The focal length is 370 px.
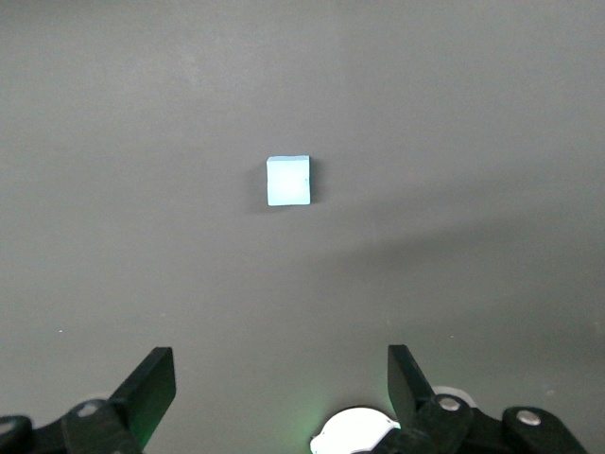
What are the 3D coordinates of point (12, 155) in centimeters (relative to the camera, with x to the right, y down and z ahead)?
(-44.3, -11.4, 54.9)

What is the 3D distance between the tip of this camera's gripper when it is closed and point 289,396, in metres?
0.562

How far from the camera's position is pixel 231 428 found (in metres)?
0.694

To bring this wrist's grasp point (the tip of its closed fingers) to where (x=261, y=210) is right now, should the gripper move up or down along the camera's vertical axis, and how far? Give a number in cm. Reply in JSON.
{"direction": "up", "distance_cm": 9.4}

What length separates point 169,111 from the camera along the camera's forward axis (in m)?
0.531

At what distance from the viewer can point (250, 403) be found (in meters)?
0.676

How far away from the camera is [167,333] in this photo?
635 mm

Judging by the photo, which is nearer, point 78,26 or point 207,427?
point 78,26

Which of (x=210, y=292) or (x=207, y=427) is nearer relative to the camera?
(x=210, y=292)

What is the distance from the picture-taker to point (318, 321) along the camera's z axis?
62.5cm

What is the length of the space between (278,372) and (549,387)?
0.492 meters

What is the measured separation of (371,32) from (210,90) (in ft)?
0.785

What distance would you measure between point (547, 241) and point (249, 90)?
0.520 m

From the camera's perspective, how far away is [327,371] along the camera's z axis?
0.654 meters

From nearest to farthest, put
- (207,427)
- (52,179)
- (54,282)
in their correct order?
1. (52,179)
2. (54,282)
3. (207,427)

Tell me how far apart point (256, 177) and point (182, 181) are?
113 mm

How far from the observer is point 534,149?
0.542 m

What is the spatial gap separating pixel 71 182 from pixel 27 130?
0.093 metres

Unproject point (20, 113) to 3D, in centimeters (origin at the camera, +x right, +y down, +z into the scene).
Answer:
(-41.8, -17.1, 53.2)

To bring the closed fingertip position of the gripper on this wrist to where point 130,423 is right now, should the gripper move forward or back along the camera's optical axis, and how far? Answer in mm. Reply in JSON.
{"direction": "back", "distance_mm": 49}

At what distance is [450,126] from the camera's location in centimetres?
53.3

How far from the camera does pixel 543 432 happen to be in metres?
0.091

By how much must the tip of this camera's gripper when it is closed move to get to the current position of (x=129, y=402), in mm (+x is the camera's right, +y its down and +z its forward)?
(-46, -8, -49)

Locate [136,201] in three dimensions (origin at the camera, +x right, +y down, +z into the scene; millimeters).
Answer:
(-263, -45, 569)

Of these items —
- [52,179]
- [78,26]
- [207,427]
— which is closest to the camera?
[78,26]

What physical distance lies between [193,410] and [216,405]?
46mm
